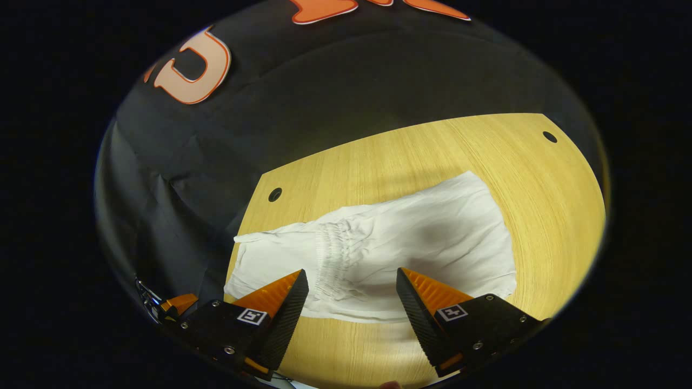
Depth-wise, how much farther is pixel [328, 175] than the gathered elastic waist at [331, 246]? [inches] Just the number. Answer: 9.5
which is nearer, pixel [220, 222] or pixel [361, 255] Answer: pixel [361, 255]
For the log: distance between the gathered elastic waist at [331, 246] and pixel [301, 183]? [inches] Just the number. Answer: 13.4
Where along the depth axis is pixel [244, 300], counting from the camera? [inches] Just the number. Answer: 3.1
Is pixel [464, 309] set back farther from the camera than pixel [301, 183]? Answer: No
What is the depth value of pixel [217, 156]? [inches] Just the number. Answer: 17.3
